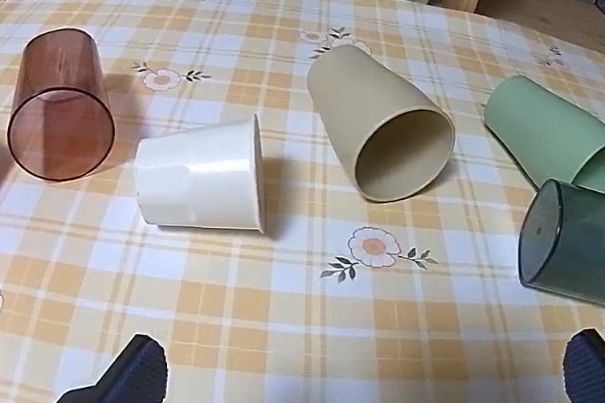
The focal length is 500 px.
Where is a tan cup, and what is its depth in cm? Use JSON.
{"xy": [386, 148], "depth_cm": 33.8}
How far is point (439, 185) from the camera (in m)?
0.340
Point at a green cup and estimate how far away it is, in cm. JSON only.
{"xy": [550, 136], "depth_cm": 32.5}
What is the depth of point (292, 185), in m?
0.312
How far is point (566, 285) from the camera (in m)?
0.270
